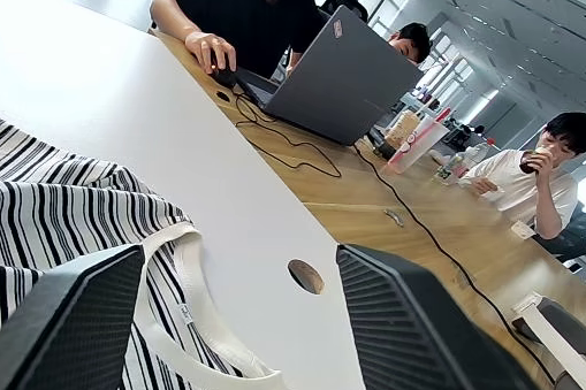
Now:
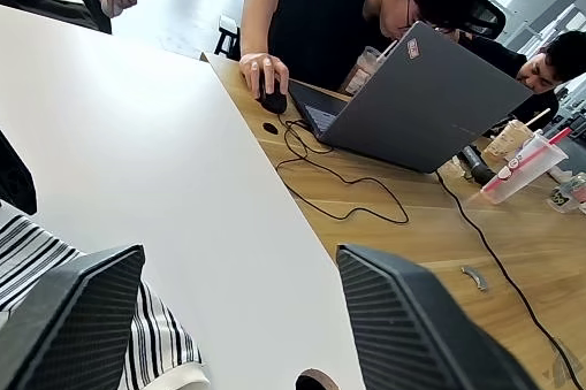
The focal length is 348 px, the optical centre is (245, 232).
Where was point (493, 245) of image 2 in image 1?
[403, 199]
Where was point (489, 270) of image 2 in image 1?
[404, 215]
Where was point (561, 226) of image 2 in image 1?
[447, 193]
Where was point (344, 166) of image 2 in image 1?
[287, 133]
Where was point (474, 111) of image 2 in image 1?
[383, 88]
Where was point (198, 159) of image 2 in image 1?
[171, 109]
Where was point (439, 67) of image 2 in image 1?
[358, 47]
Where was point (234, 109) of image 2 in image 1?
[189, 78]
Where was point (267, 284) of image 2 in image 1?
[251, 203]
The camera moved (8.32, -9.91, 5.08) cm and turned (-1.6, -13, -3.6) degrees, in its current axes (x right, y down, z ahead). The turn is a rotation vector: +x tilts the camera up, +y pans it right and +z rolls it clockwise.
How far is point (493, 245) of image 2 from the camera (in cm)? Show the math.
Same point in image 1: (403, 199)
Lens distortion: small
Without the rotation = (403, 199) rotated by (1.6, 13, 3.6) degrees = (514, 198)
Parallax in y = 198 - 245 = -47 px
Pixels from centre = 198 - 232 = -34 px
Depth = (focal length × move down - pixels from centre × move ahead) / parallax = (348 × (-9.91) - (-34) × 5.08) / (-47) = (-3448.68 - (-172.72)) / (-47) = -3275.96 / (-47) = 69.7 cm
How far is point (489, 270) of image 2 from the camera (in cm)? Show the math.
Same point in image 1: (404, 215)
Lens distortion: small
Without the rotation = (404, 215) rotated by (1.6, 13, 3.6) degrees = (514, 216)
Parallax in y = 216 - 270 = -54 px
Pixels from centre = 216 - 232 = -16 px
Depth = (focal length × move down - pixels from centre × move ahead) / parallax = (348 × (-9.91) - (-16) × 5.08) / (-54) = (-3448.68 - (-81.28)) / (-54) = -3367.4 / (-54) = 62.4 cm
